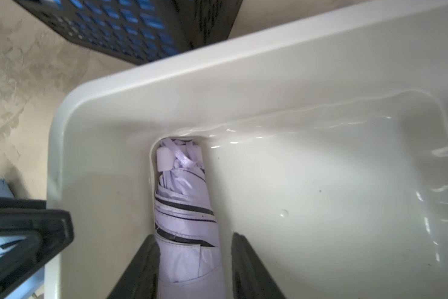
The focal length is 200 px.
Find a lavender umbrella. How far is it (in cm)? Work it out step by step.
Position in the image: (185, 199)
Edges: (155, 229), (217, 225)
Apparent size = √((217 − 155)² + (229 − 225)²) = 62 px
Physical size ≈ 6.0 cm
Distance = focal length × physical size / apparent size = 200 × 6.0 / 62 = 19.4 cm
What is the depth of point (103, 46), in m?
0.288
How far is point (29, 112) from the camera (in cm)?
33.8
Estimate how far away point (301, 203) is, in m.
0.208
